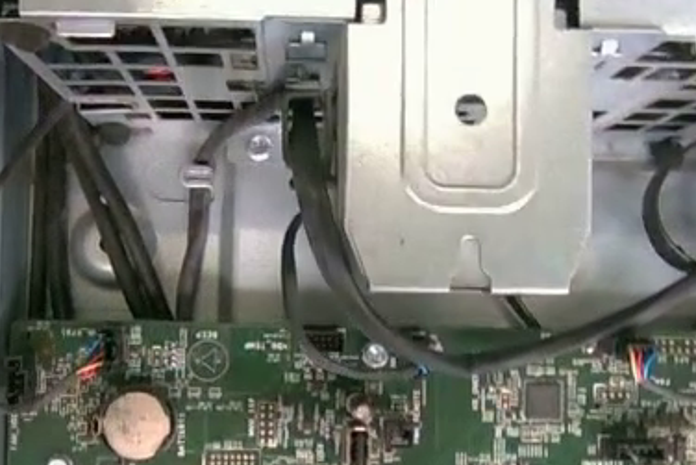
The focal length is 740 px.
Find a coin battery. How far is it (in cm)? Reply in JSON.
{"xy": [137, 421], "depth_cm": 21.5}
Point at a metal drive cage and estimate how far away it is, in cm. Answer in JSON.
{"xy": [459, 108], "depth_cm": 14.4}
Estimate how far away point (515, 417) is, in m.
0.22
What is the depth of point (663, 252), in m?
0.21
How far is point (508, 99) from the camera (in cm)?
14.3
